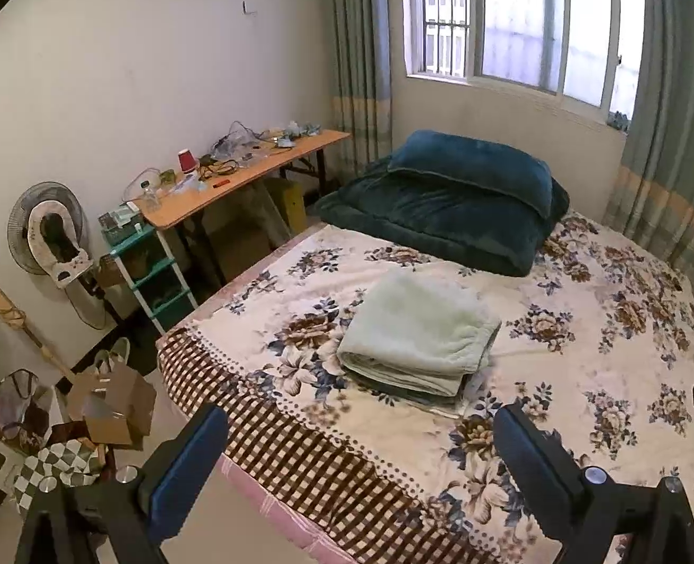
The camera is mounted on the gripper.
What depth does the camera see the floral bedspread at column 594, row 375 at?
70.9 centimeters
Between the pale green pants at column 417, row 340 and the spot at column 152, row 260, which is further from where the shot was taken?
The spot at column 152, row 260
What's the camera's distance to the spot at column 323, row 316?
94.1 centimeters
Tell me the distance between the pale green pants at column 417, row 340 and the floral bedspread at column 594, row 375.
60.9 centimeters
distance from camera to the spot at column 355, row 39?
164.4 centimeters
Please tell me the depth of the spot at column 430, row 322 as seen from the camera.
64.4 centimeters
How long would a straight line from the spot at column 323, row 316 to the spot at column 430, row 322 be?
38.2 centimeters
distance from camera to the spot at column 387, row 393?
74.0 centimeters
